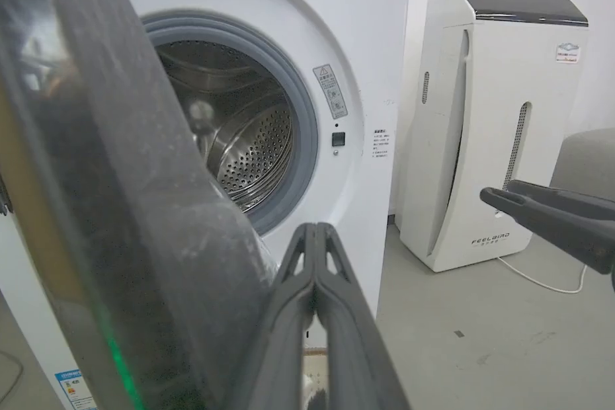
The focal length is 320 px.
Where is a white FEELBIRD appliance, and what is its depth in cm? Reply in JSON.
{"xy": [483, 129], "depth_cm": 77.6}
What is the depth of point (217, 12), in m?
0.395
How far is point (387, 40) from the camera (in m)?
0.461
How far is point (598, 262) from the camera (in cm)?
23.4
